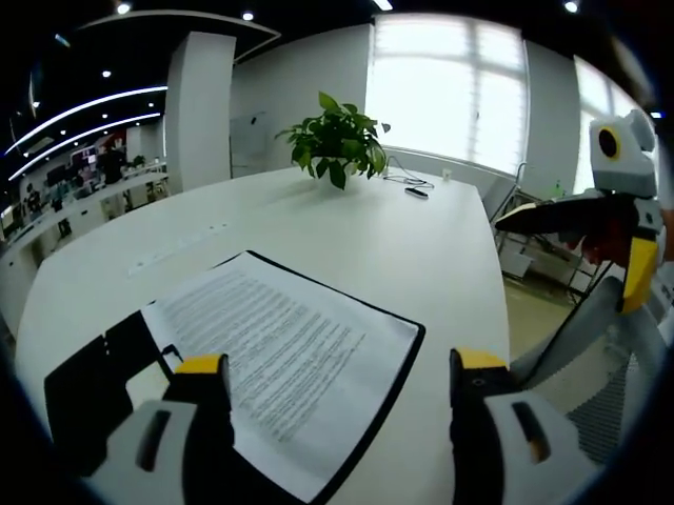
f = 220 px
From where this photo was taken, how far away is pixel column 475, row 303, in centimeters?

Close to 28.0 centimeters.

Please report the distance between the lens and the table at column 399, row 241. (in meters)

The depth is 0.449 meters.

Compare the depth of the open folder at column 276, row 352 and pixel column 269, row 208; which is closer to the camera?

The nearer one is the open folder at column 276, row 352.

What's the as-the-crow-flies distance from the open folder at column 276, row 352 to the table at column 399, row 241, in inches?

They're about 13.4 inches apart.

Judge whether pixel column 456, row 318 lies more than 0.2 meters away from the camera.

yes

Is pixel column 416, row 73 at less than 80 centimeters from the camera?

no

